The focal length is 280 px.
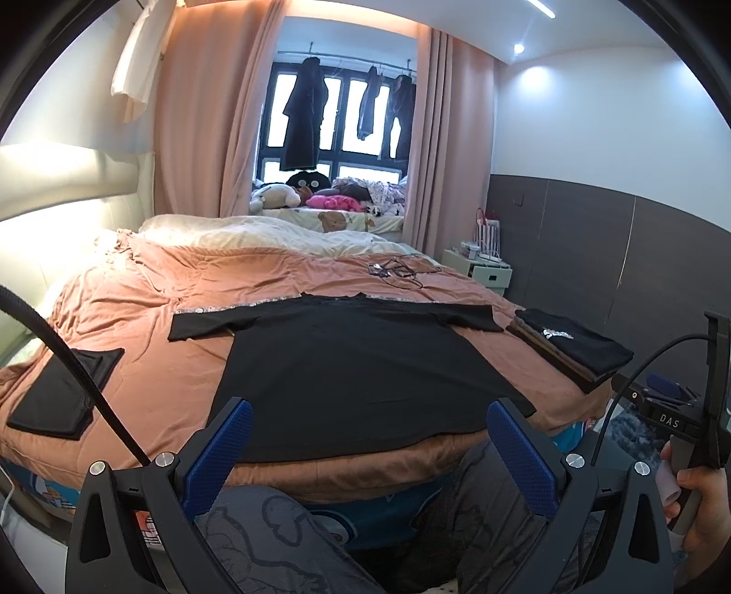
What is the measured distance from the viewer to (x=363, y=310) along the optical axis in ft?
2.681

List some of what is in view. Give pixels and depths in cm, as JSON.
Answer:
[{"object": "bed", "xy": [137, 283], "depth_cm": 69.9}]

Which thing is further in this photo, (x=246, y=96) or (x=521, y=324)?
(x=246, y=96)

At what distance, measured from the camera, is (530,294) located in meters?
1.786

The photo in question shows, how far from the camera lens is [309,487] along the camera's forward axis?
314 millimetres

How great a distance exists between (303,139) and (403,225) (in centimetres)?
105.2

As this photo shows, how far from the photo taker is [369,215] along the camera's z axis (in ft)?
6.429

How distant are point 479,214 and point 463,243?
1.150ft

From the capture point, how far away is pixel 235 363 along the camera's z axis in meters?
0.501

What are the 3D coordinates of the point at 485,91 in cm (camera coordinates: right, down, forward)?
(97.8, -184.3, 160.5)

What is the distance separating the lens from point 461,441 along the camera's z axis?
15.22 inches

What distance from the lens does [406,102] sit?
6.282 feet

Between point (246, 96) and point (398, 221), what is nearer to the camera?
point (246, 96)

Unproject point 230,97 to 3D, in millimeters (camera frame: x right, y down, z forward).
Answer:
(-852, -1359, 1198)

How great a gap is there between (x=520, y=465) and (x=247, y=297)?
0.888 metres

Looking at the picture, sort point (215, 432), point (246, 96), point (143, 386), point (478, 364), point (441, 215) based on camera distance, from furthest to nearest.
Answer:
point (441, 215)
point (246, 96)
point (478, 364)
point (143, 386)
point (215, 432)

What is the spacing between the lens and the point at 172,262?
0.945 meters

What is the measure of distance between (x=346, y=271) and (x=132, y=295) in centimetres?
82.0
